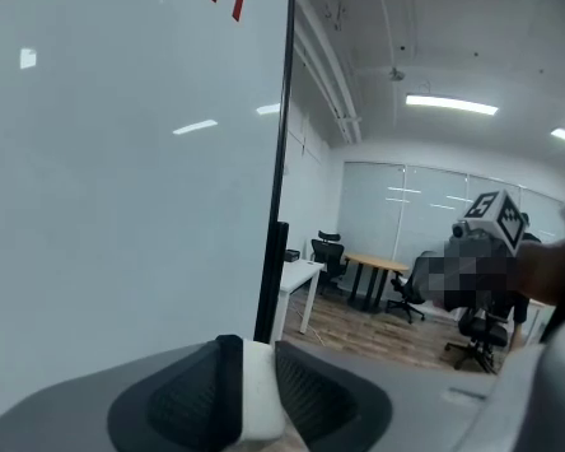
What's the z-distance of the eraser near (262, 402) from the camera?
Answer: 7.8 cm.
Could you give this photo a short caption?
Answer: A gripper's view past a large whiteboard into an office with desks and rolling chairs.
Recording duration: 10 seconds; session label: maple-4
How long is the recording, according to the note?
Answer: 10 seconds
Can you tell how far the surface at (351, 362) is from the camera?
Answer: 6.5 cm.
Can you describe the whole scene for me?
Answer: A large, glossy white panel fills the left side, with dark gripper fingers at the bottom holding a pale object. On the right, an office with a wood-look floor has a white table, a wooden-topped table and black rolling chairs in front of frosted glass panels. A person's arm and a device with a black-and-white marker cube are visible at the right, under bright ceiling lights.
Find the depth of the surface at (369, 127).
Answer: 353.7 cm.
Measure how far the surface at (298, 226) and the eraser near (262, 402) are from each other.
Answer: 271.8 cm.
